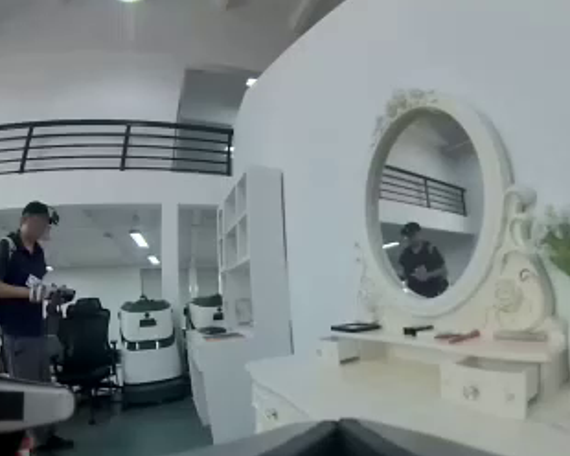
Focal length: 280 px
1. Seen from the camera, which is farther off, the spot at (x=206, y=252) or the spot at (x=534, y=280)?
spot at (x=206, y=252)
2. Does the gap between the lens and the spot at (x=403, y=81) exceed 60 centimetres? Return a boolean.
true
3. Which object lies further away from the lens, the spot at (x=477, y=175) or the spot at (x=149, y=89)?
spot at (x=149, y=89)
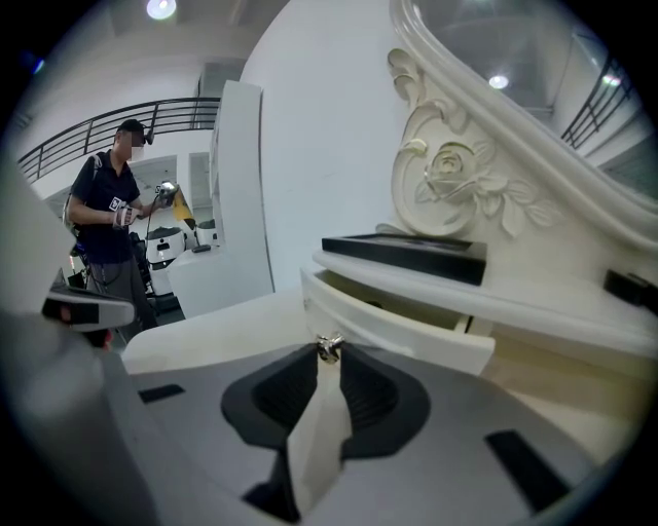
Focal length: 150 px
4. Seen from the camera, which is farther off, the spot at (x=362, y=178) or the spot at (x=436, y=191)?
spot at (x=362, y=178)
5. Does the gap between the lens and the spot at (x=360, y=163) exceed 13 centimetres? Return a boolean.
true
6. Which object lies further away from the lens, the spot at (x=453, y=183) or the spot at (x=405, y=289)?
spot at (x=453, y=183)
